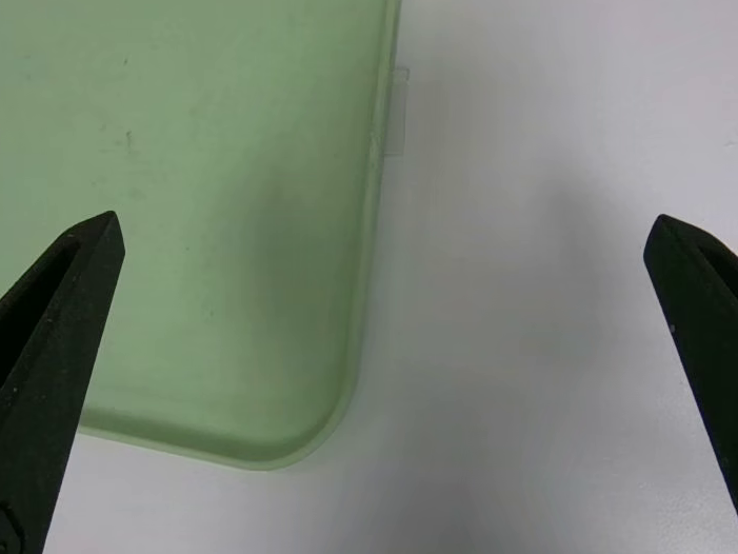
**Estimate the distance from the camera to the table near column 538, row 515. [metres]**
0.207

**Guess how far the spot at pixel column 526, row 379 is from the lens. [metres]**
0.213

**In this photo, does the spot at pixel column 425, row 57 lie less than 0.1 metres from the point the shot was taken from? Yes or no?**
no

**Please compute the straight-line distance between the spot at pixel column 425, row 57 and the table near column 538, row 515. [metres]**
0.152

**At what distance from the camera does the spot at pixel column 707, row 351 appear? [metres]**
0.099

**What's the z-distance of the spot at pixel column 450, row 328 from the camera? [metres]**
0.221

